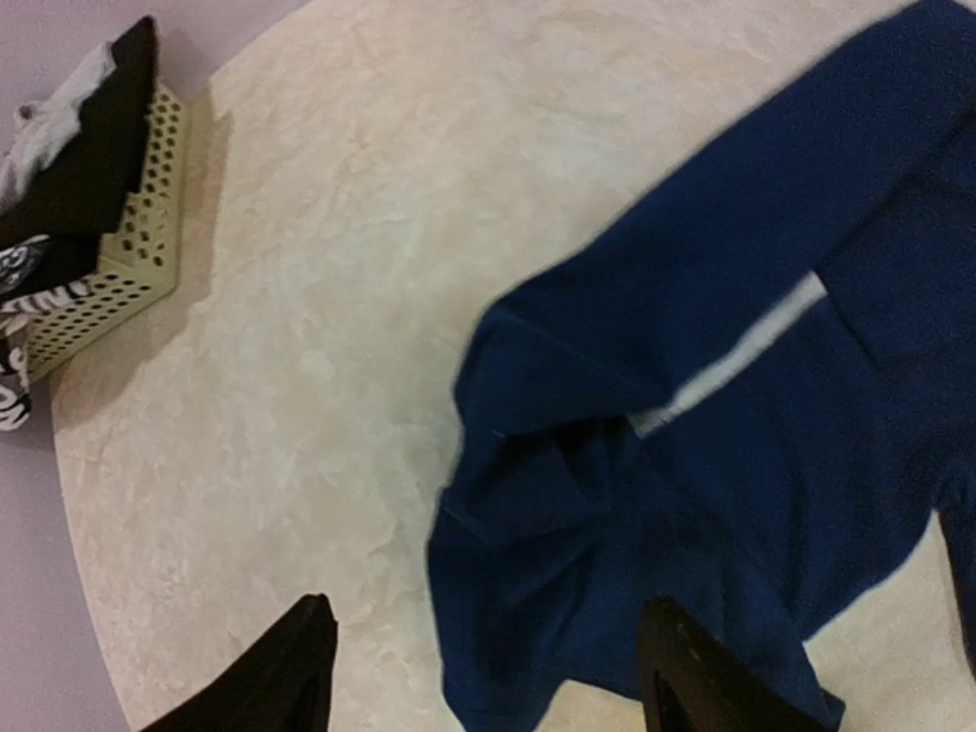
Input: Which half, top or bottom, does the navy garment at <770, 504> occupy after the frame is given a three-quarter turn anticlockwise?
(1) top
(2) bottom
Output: (2) bottom
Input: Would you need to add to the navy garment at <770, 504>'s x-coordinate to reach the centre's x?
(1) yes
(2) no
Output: (2) no
